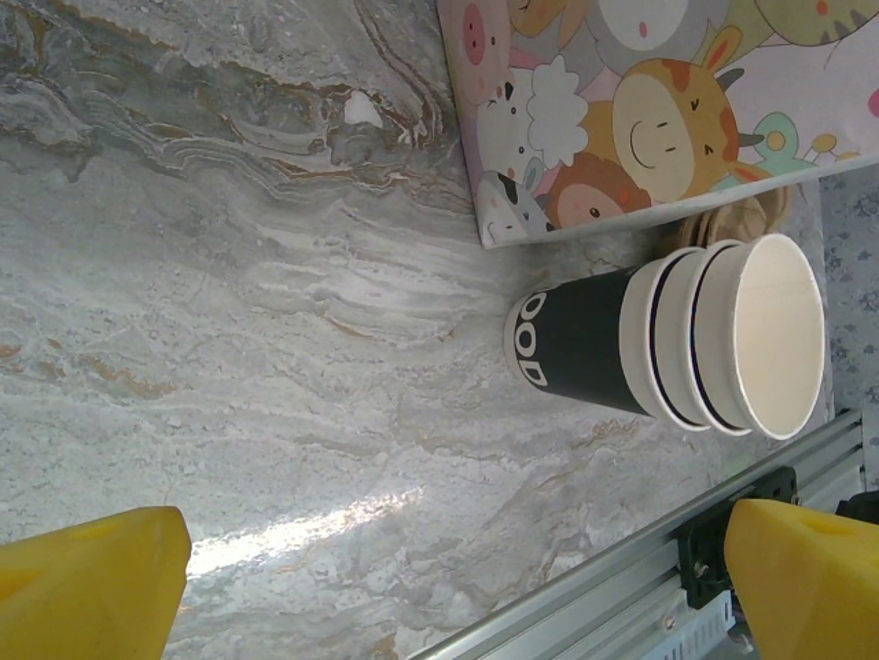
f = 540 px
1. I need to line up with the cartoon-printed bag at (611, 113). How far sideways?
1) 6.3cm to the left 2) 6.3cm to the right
2) 6.3cm to the right
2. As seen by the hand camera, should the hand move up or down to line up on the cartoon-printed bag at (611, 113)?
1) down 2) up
2) up
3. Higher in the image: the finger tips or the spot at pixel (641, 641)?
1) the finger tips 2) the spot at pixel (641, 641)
1) the finger tips
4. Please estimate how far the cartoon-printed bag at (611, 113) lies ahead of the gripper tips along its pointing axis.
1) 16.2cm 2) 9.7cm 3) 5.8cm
1) 16.2cm
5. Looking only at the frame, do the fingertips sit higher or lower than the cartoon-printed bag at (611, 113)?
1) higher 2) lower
2) lower
